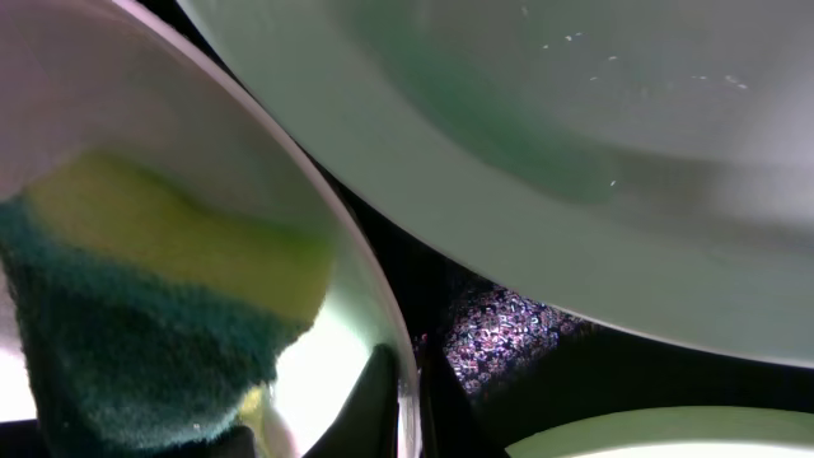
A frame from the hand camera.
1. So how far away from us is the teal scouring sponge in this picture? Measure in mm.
76 mm
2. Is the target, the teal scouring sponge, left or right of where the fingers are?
left
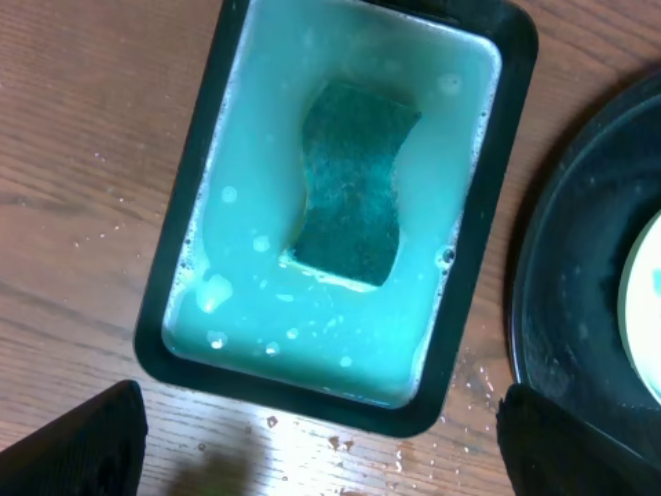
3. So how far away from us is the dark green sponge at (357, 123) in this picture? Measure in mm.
290 mm
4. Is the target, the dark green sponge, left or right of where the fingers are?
right
